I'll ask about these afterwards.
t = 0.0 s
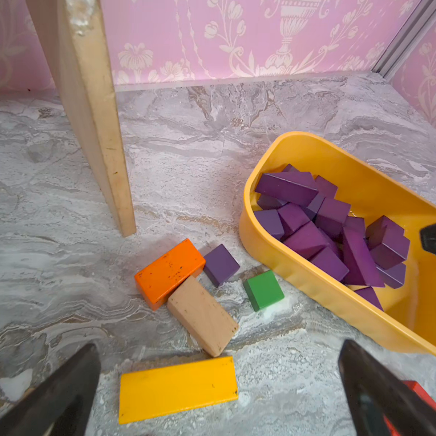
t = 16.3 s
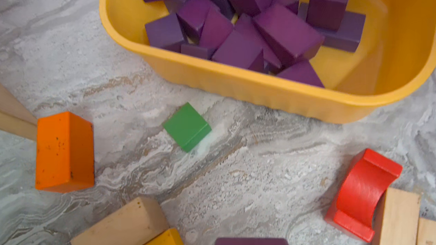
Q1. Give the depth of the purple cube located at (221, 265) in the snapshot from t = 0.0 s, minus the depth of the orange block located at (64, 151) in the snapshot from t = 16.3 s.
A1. 0.056 m.

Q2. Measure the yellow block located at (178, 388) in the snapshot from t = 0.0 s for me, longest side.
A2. 0.089 m.

